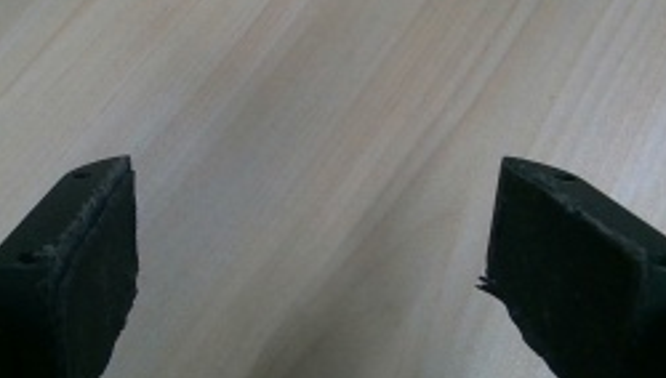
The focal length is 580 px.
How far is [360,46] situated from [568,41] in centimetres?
6.1

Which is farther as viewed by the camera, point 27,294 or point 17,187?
point 17,187

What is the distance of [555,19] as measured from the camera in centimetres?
17.8

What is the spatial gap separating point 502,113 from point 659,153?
4.3 centimetres

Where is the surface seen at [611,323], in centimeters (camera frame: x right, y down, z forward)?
(3.4, 1.7, 7.8)

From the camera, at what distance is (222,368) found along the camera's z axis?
0.454 ft

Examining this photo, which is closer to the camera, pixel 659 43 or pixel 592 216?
pixel 592 216

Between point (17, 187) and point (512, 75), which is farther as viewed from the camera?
point (512, 75)

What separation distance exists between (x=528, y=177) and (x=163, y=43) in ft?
0.371

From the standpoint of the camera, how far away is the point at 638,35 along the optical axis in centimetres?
17.9

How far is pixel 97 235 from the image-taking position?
0.254 feet

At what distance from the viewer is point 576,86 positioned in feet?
0.563

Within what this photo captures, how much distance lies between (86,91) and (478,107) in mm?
111

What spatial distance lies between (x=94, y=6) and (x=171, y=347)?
0.337ft

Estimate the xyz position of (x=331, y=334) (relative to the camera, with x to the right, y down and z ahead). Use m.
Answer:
(-0.001, 0.035, 0.143)

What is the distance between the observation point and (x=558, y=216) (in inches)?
3.44

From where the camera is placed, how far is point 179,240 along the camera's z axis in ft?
0.480

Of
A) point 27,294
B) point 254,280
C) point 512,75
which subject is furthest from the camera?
point 512,75

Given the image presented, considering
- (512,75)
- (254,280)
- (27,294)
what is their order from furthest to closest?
1. (512,75)
2. (254,280)
3. (27,294)

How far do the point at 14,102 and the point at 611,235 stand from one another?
0.149 meters

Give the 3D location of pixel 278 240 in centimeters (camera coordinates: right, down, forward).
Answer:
(-1.4, 1.3, 14.9)

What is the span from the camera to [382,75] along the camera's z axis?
0.166 m

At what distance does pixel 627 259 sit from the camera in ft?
0.247
